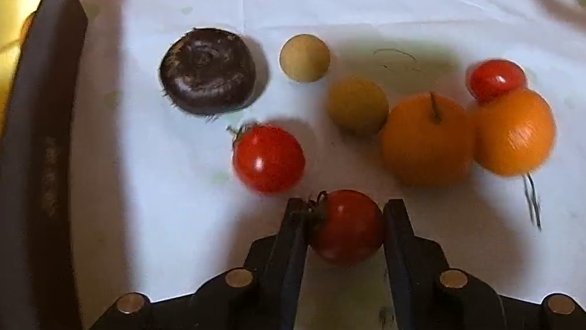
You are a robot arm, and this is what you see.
Which is physically smaller: the red tomato seen at [268, 158], or the dark ridged fruit seen at [206, 69]?
A: the red tomato
B: the dark ridged fruit
Answer: A
Direction in the image for moving the red tomato seen at [268, 158] to the small tomato seen at [495, 78]? Pick up or down.
A: down
B: up
Answer: B
In the picture, would the small tomato seen at [495, 78] be moved right or left to get to the red tomato seen at [268, 158]?
A: left
B: right
Answer: A
Down or up: in the picture, where is the dark ridged fruit seen at [206, 69] compared with the red tomato seen at [268, 158]?
A: down
B: up
Answer: B
Which way, left or right, should the small tomato seen at [495, 78] be dragged across the image to reach the dark ridged fruit seen at [206, 69]?
A: right
B: left
Answer: B
